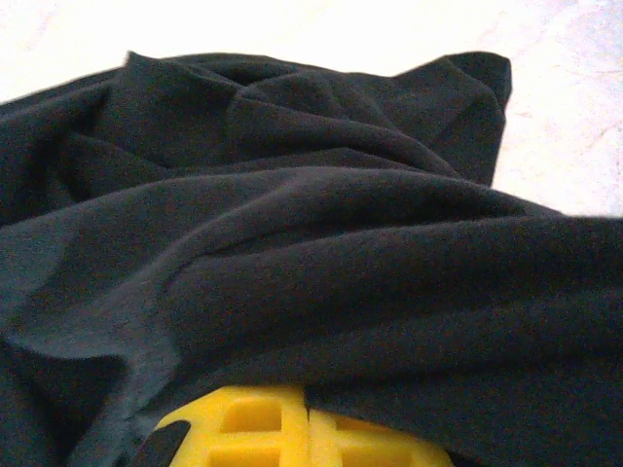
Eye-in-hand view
A string stretched from the surface at (550,24) to the surface at (233,305) would measure 39.1 cm.
Seen from the camera, of the surface at (342,330) and the surface at (550,24) the further one is the surface at (550,24).
The surface at (80,158) lies at roughly 18.1 cm from the camera.
Comparing how far the surface at (260,281) and the surface at (391,191) are from the camera, the farther is the surface at (391,191).
Seen from the camera, the surface at (379,277) lies at a depth of 6.4 cm.
The surface at (233,305) appears at a camera distance of 7.0 cm.
